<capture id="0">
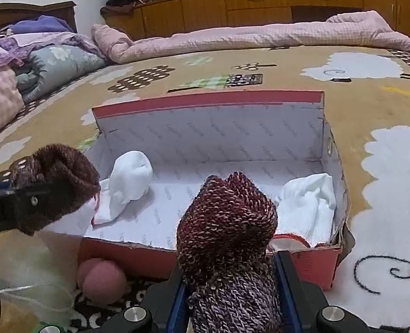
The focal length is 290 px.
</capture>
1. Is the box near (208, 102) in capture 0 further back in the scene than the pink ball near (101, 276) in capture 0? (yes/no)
Yes
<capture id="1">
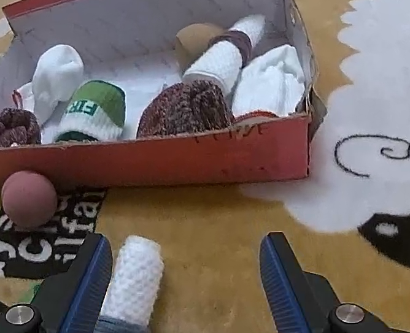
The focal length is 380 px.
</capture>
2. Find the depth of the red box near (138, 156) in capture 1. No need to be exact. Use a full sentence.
Looking through the camera, the red box near (138, 156) in capture 1 is about 9 inches away.
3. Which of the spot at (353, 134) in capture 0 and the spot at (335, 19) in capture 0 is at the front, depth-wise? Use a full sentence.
Comparing the spot at (353, 134) in capture 0 and the spot at (335, 19) in capture 0, the smaller distance from the camera belongs to the spot at (353, 134) in capture 0.
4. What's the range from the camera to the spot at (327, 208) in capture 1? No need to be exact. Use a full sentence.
From the look of it, the spot at (327, 208) in capture 1 is 8 inches from the camera.
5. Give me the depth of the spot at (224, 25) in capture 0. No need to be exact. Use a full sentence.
The distance between the lens and the spot at (224, 25) in capture 0 is 88 inches.
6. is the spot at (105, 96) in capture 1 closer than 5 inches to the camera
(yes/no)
No
